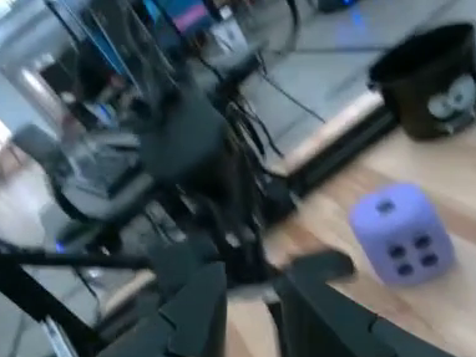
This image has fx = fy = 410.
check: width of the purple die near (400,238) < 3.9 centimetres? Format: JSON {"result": false}
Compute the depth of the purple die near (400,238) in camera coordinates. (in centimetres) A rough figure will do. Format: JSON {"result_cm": 39}
